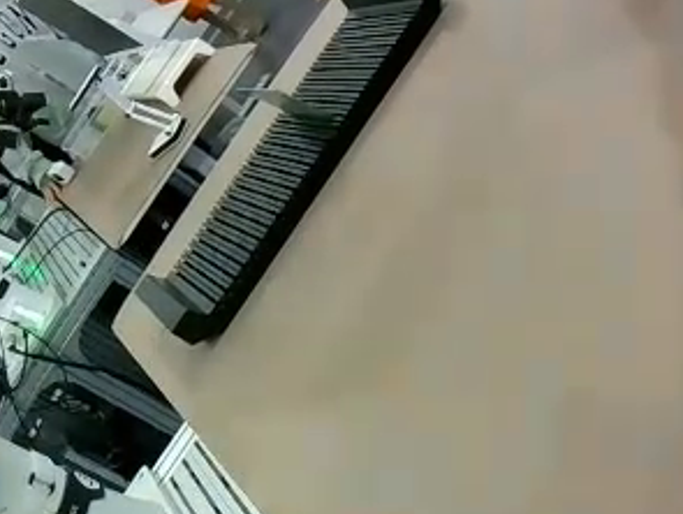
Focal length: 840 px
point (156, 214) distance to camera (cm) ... 197.5
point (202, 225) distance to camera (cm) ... 99.6
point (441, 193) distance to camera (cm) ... 69.9
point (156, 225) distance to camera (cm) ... 198.2
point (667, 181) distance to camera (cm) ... 50.8
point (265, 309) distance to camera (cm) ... 81.4
